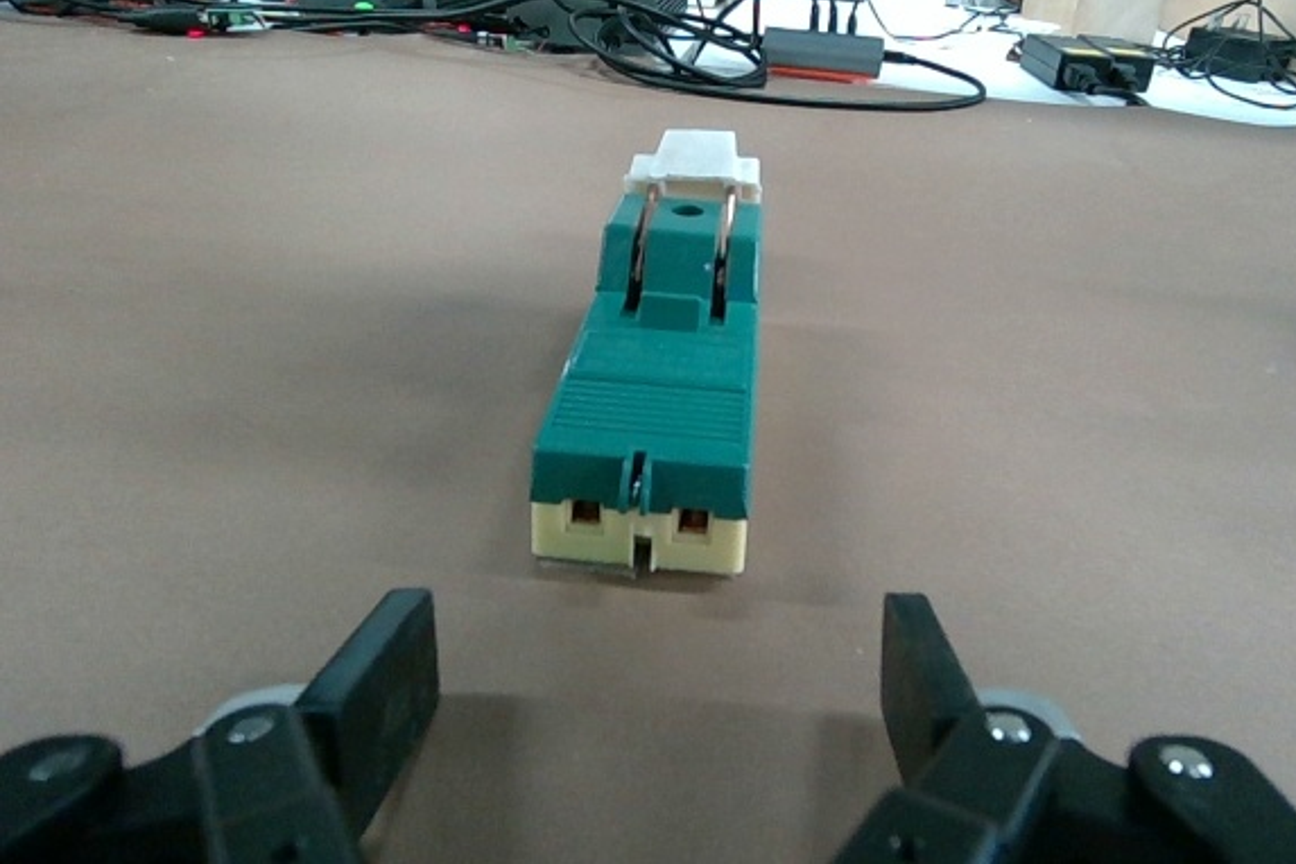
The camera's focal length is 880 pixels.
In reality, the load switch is 0.04 meters wide.
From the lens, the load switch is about 0.20 meters away.
